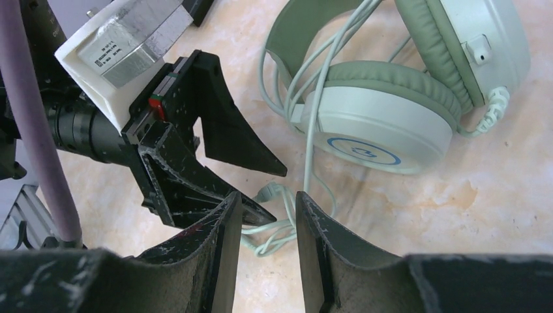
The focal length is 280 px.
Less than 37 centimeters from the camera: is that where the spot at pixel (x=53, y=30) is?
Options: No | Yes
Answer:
Yes
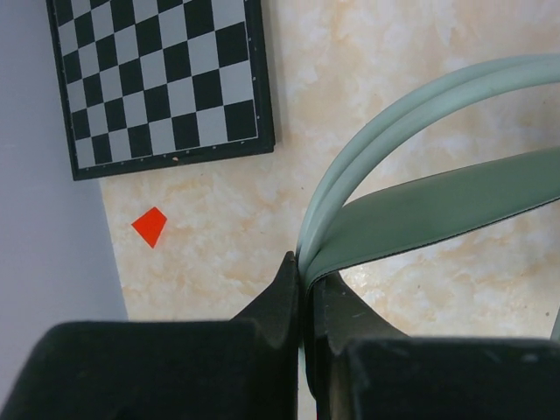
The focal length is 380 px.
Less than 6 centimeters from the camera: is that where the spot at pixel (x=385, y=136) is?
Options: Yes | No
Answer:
No
